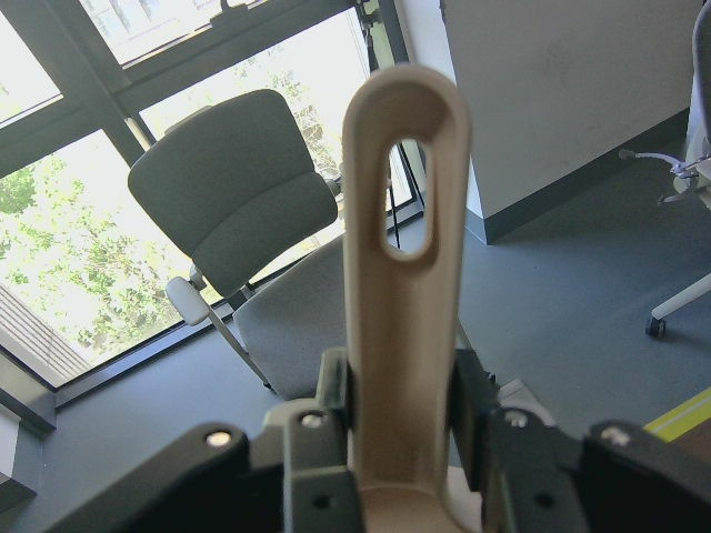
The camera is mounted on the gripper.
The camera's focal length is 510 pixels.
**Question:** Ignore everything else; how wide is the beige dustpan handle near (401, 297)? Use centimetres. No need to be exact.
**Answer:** It measures about 3 centimetres.

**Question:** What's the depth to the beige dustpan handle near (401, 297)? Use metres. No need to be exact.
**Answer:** I'd say 0.14 metres.

